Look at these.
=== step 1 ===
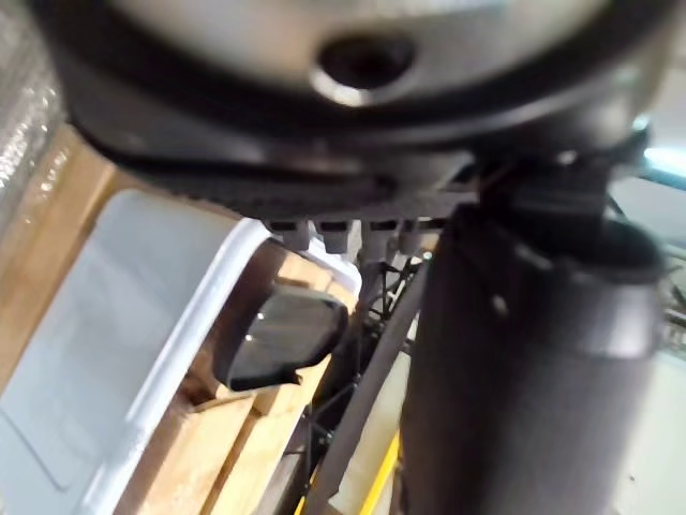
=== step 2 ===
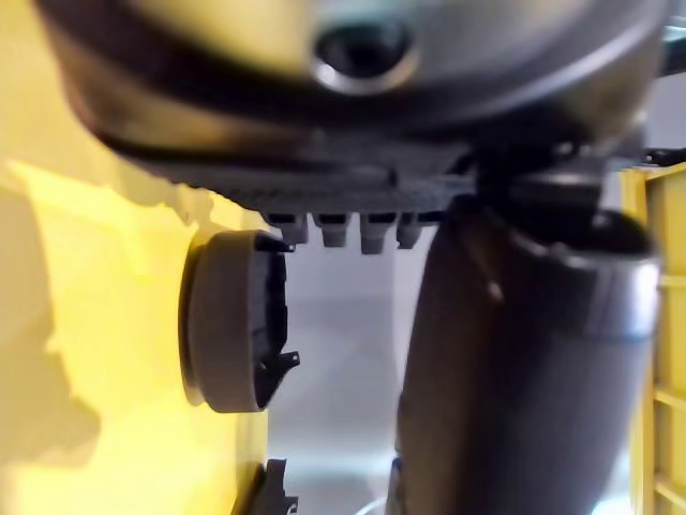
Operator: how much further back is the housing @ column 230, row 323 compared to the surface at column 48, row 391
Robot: About 9.4 cm
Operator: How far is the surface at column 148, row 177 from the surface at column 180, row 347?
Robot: About 10.3 cm
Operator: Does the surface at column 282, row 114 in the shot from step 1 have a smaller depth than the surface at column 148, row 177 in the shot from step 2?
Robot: Yes
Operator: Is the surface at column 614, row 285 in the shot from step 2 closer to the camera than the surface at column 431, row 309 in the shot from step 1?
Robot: Yes
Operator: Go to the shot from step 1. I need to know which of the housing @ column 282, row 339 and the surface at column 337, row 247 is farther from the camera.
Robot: The housing @ column 282, row 339
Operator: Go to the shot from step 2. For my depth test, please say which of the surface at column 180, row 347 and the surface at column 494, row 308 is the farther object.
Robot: The surface at column 180, row 347
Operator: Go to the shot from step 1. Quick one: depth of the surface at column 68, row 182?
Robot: About 54.1 cm
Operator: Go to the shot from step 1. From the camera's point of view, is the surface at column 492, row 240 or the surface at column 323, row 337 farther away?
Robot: The surface at column 323, row 337
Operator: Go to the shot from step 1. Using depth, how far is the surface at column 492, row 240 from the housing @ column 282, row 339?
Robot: About 48.0 cm
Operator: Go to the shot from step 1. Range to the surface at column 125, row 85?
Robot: About 4.8 cm
